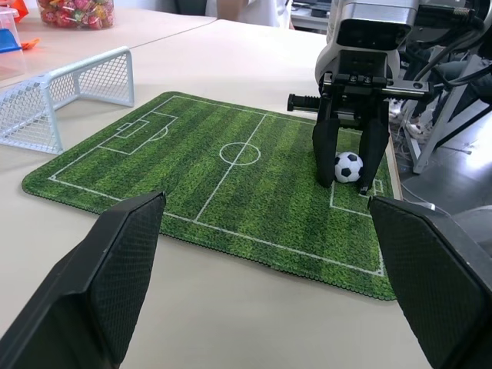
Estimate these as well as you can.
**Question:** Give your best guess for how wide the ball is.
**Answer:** 2 cm.

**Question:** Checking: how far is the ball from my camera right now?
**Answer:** 21 cm.

